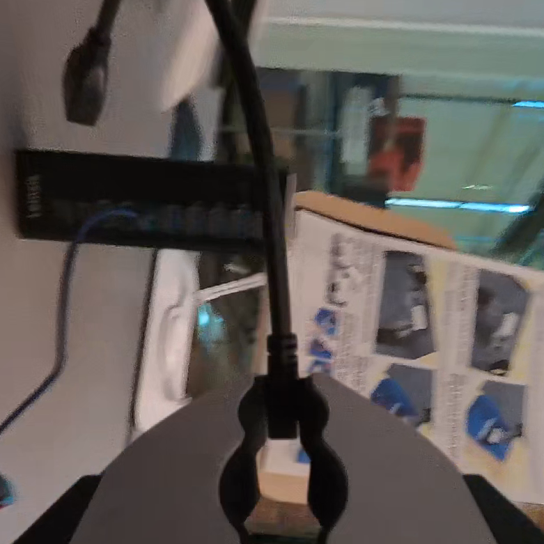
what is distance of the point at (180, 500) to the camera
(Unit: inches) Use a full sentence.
From the lens, the point at (180, 500) is about 3.3 inches away.
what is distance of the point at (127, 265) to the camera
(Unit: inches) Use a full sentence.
From the lens, the point at (127, 265) is about 21.6 inches away.
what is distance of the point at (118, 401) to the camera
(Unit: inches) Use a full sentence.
From the lens, the point at (118, 401) is about 20.8 inches away.
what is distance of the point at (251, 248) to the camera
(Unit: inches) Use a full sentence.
From the lens, the point at (251, 248) is about 13.6 inches away.
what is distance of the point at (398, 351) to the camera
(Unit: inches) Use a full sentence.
From the lens, the point at (398, 351) is about 24.5 inches away.
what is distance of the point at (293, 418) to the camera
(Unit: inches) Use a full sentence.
From the lens, the point at (293, 418) is about 5.1 inches away.
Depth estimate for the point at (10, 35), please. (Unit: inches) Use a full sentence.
The point at (10, 35) has a depth from the camera of 14.4 inches.
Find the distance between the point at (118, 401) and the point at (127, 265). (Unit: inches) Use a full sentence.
The distance of the point at (118, 401) from the point at (127, 265) is about 5.0 inches.
